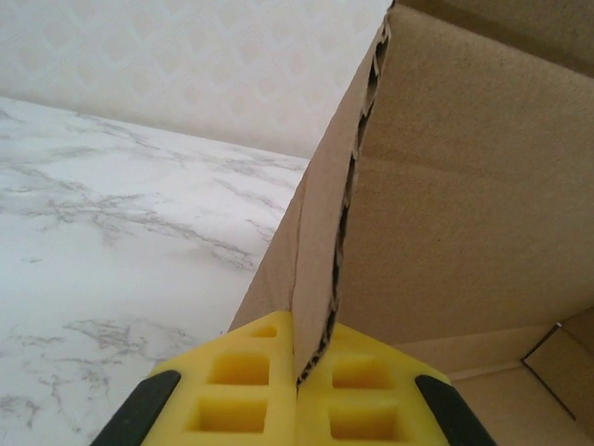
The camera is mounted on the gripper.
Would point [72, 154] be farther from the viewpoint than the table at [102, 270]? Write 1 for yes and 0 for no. 1
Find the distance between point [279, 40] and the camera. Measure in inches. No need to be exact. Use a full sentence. The depth of point [279, 40] is 18 in.
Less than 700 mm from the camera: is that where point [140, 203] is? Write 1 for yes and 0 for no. 1
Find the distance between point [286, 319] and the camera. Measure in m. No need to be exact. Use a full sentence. Point [286, 319] appears at a camera distance of 0.09 m.
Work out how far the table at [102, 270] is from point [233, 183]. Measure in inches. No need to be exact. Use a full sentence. The table at [102, 270] and point [233, 183] are 8 in apart.
